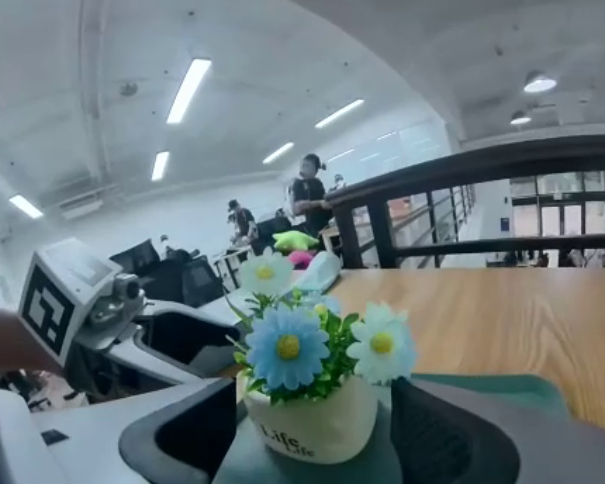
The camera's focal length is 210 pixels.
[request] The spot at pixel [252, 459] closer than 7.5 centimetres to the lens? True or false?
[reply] false
